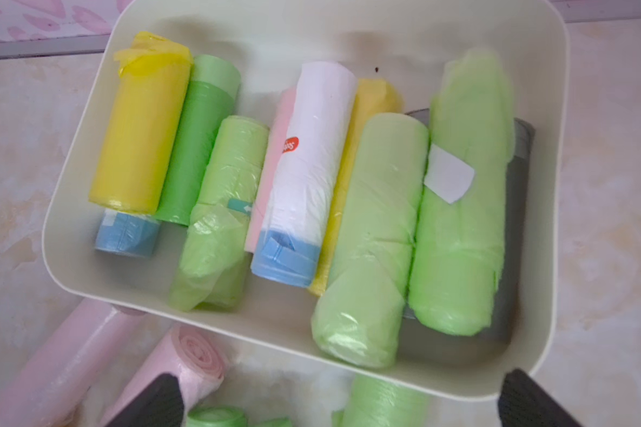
Input: A bar sliding in from the left side of the image would reach which one last, the pink roll located at 33,408 or the yellow roll located at 156,64?
Output: The yellow roll
Input: Starting at the yellow roll located at 156,64 and applying the offset to the pale green roll located at 357,316 twice, on which side of the pale green roll located at 357,316 do you land, left or right?
Output: Right
Input: If a box is put right beside the pink roll located at 33,408 on its right-hand side in the picture, is it horizontally closer to the pale green roll located at 357,316 than the pink roll located at 33,408 is?
Output: Yes
